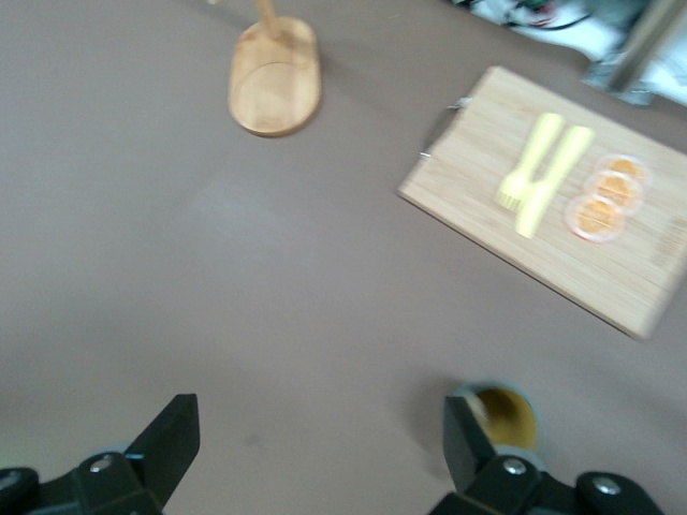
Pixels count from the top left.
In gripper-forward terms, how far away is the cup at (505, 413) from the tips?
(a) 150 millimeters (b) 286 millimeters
b
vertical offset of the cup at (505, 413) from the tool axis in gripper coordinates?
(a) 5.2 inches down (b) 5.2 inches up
a
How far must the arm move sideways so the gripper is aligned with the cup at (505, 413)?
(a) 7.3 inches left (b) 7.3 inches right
b
